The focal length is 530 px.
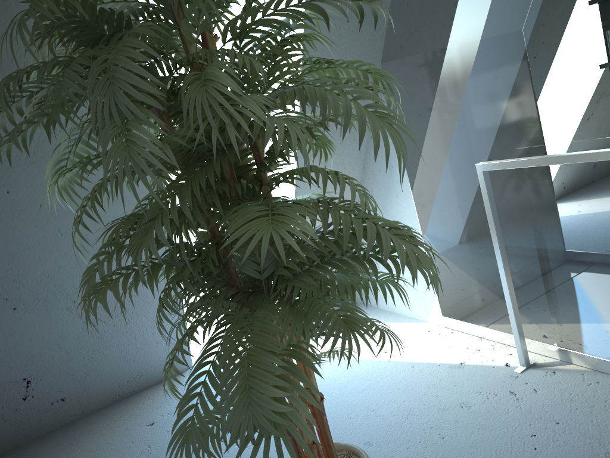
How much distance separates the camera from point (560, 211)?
6.27ft

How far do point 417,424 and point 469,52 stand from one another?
1.43m

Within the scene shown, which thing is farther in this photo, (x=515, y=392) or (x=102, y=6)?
(x=515, y=392)

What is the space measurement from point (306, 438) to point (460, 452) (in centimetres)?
69

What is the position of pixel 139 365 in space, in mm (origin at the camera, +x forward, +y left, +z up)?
(2895, 909, -746)

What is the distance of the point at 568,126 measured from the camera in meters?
1.78

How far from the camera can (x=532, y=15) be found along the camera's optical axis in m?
1.76

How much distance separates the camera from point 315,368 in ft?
3.37

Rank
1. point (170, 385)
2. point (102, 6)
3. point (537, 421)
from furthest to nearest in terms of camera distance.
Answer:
point (537, 421) > point (170, 385) > point (102, 6)

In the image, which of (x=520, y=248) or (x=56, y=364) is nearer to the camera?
(x=520, y=248)

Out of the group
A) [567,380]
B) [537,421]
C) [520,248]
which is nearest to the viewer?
[537,421]

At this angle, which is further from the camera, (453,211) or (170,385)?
(453,211)

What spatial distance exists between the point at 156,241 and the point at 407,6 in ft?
5.38

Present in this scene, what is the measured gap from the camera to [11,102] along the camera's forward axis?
1244mm

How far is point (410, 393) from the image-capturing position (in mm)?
2207

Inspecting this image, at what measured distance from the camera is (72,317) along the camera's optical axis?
243 cm

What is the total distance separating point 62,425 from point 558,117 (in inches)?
111

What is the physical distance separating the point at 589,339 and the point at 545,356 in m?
0.25

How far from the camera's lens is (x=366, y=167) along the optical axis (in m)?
2.88

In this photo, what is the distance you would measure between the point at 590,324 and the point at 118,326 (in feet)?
6.88

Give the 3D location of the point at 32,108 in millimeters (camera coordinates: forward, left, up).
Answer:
(1293, 667, 294)

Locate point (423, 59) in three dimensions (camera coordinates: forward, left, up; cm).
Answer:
(225, -51, 72)

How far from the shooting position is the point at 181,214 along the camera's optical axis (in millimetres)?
1161
